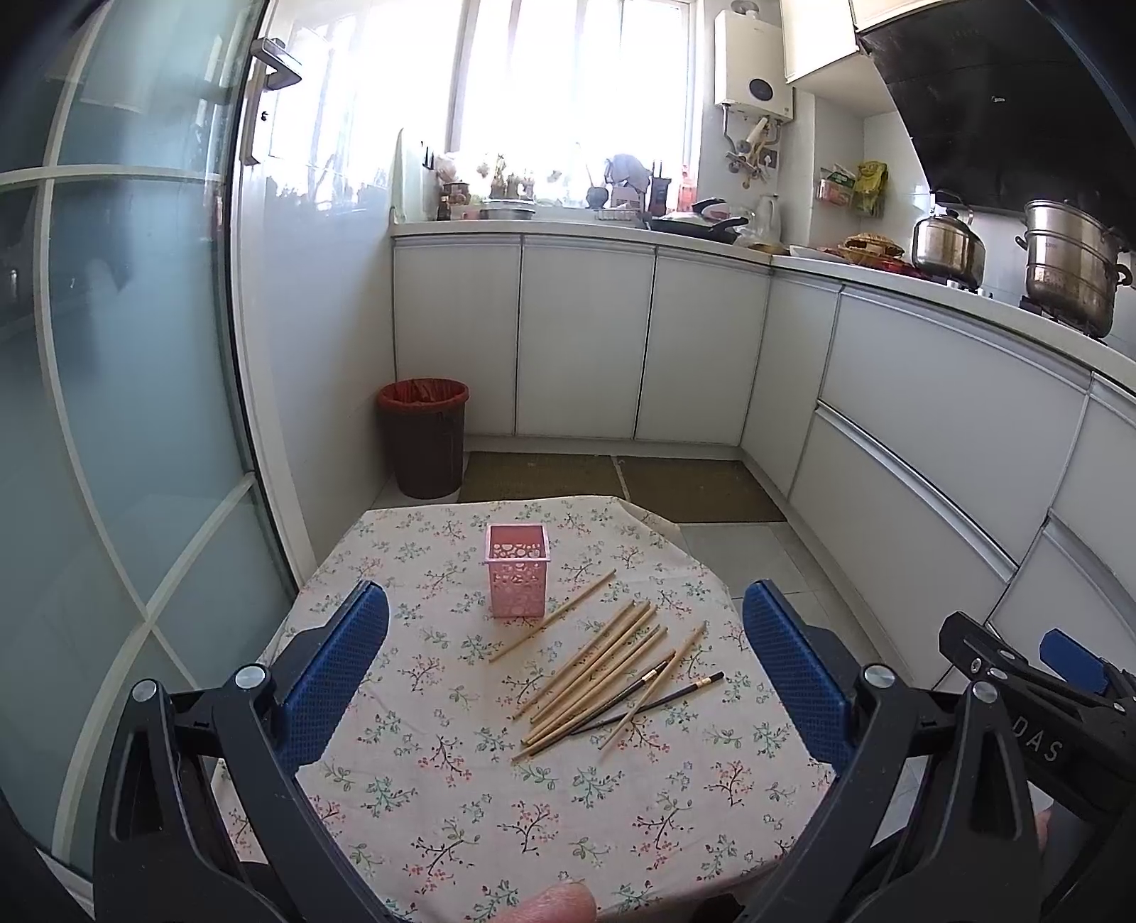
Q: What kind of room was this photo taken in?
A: A kitchen
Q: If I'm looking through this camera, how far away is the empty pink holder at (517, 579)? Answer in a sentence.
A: The depth of the empty pink holder at (517, 579) is 51.6 cm.
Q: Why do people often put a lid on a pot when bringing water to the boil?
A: A lid traps heat and steam, so the water boils sooner and less energy is wasted.
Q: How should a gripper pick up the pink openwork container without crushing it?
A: Grip its sides gently
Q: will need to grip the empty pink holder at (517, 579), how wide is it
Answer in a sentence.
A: The true width of the empty pink holder at (517, 579) is 7.1 cm.
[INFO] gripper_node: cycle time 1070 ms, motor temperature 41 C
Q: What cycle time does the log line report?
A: 1070 ms
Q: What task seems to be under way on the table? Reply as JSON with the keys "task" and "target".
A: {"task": "putting chopsticks into a holder", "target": "pink basket"}
